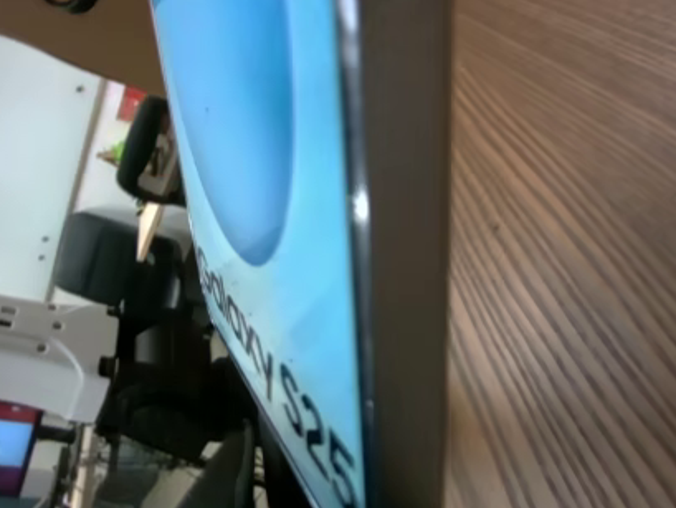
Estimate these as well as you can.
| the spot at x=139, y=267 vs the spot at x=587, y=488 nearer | the spot at x=587, y=488 |
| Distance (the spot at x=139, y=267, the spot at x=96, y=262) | 0.21 metres |
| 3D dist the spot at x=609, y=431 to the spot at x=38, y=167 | 2.47 metres |
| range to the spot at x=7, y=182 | 2.20 metres |
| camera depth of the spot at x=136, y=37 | 0.67 metres |
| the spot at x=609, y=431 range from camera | 0.22 metres |
